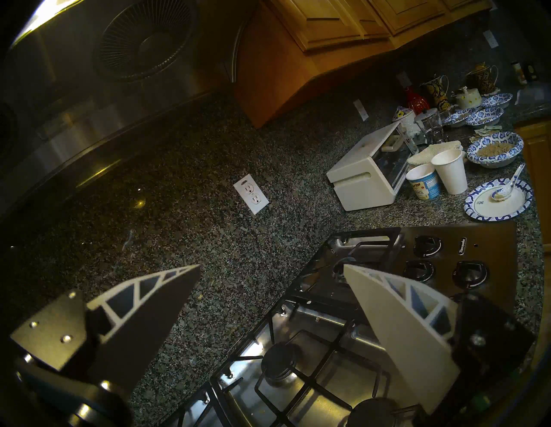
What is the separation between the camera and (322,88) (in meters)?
0.675

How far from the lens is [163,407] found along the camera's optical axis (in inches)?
16.95

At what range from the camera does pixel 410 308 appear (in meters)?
0.068

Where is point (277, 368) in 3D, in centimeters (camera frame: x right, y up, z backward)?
(1.0, -32.0, -39.5)

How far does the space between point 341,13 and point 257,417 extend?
1.062 m

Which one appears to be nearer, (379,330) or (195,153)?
(379,330)

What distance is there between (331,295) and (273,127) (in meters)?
0.567

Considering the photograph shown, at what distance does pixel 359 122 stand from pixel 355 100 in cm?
12.4

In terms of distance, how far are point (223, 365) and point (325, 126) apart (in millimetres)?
908

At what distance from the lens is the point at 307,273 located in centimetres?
61.3

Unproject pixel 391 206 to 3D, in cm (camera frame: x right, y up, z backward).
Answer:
(40.3, 1.9, -68.1)

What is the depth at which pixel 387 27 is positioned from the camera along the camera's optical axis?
75.5 cm

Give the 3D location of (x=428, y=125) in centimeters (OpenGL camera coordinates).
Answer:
(61.5, 33.9, -73.5)

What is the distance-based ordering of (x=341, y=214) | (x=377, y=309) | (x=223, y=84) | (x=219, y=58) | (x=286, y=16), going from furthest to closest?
(x=341, y=214) > (x=223, y=84) > (x=219, y=58) > (x=286, y=16) > (x=377, y=309)

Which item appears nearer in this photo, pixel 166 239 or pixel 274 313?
pixel 166 239

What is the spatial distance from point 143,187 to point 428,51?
5.793ft

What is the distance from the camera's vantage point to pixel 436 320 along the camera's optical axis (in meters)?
0.061

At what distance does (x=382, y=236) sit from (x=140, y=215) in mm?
623

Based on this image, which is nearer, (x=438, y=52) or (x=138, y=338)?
(x=138, y=338)

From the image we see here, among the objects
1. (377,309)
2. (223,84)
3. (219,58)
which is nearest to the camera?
(377,309)

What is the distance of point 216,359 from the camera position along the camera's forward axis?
0.524 metres

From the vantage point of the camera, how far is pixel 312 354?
38.2cm

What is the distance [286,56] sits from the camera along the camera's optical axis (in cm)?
46.4
